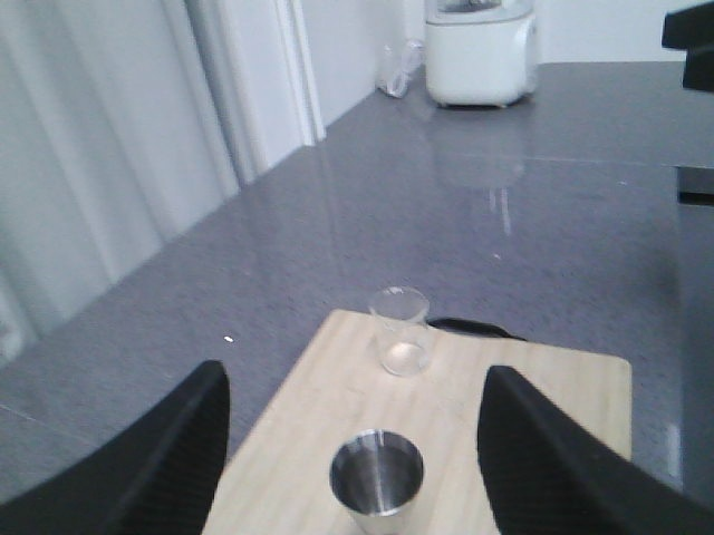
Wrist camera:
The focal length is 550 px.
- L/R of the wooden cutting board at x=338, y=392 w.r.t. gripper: left
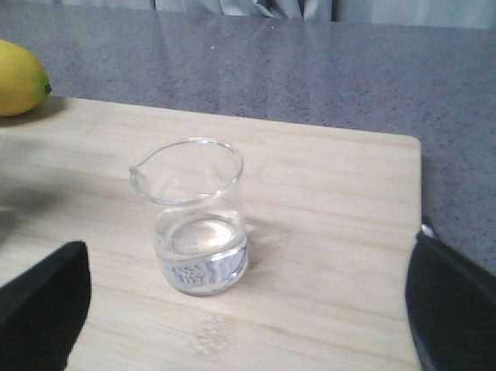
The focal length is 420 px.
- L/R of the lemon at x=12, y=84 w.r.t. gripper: left
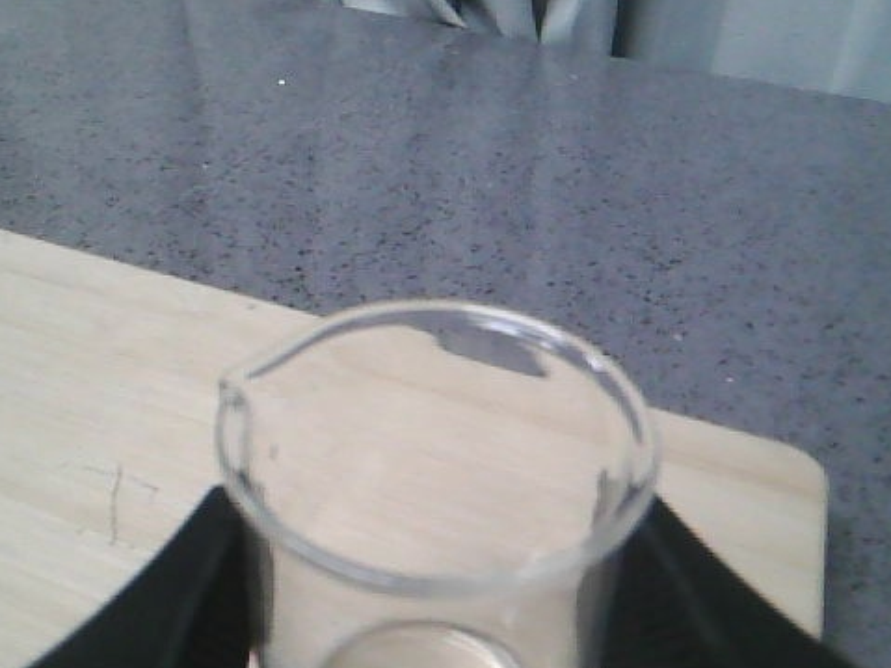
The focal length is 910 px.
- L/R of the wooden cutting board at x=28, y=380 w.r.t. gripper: left
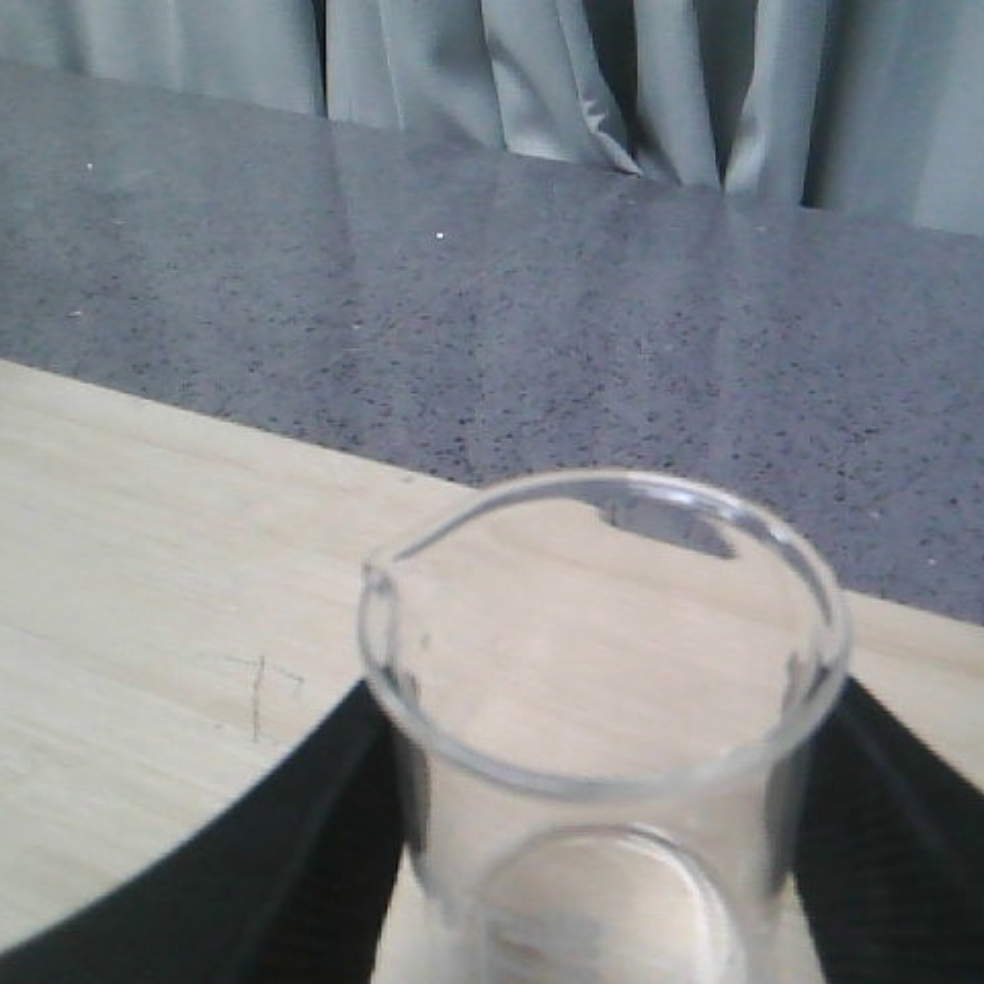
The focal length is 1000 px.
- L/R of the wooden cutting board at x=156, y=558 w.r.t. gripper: left
